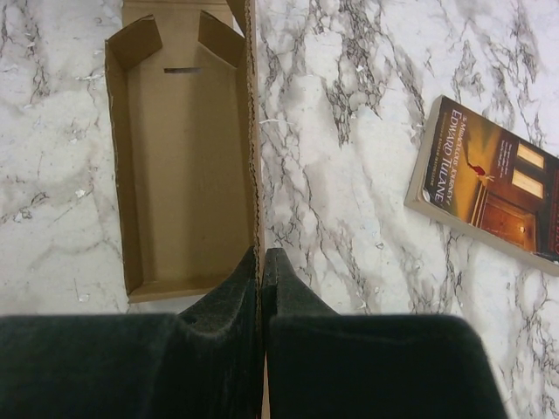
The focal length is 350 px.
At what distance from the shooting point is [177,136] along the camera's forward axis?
28.4cm

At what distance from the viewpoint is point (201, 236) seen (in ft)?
0.916

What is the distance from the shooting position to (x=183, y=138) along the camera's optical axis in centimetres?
28.4

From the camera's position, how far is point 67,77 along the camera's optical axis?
0.287m

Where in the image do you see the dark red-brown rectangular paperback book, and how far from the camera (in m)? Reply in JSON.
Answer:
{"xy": [489, 188], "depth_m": 0.348}

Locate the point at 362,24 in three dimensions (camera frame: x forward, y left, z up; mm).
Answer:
(368, -87, 202)

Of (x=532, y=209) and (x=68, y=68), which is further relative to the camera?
(x=532, y=209)

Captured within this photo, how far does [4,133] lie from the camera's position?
26.8 cm

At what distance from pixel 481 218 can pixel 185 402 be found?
36.4cm

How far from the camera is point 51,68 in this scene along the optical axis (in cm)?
28.5

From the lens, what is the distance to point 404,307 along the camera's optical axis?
0.324 m

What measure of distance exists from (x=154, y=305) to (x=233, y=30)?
22.3 centimetres

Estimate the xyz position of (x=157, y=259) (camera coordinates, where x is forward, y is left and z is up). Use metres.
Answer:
(0.272, 0.098, -0.039)

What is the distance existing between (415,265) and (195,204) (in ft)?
0.707

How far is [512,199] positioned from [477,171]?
0.159 feet

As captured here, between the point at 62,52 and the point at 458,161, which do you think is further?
the point at 458,161

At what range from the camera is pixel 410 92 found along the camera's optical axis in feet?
1.205
